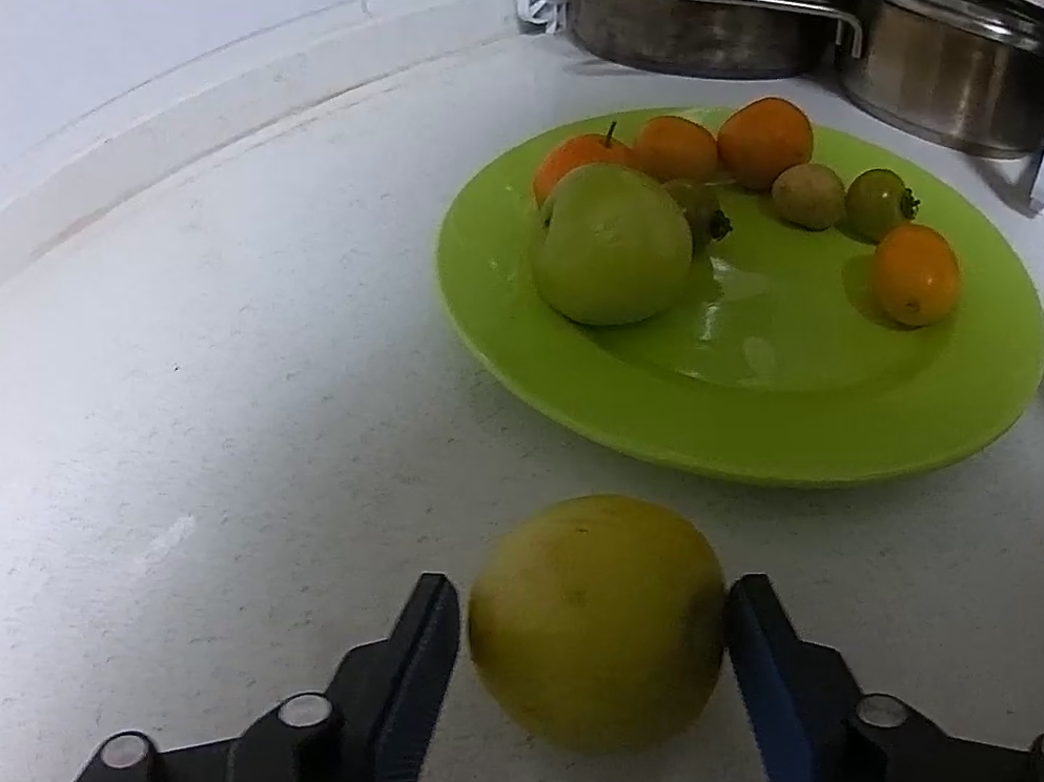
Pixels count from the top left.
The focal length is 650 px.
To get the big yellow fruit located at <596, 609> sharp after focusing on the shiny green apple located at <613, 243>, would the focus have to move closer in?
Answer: yes
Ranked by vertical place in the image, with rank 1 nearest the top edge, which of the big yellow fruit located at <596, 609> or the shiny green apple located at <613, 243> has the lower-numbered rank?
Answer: the shiny green apple
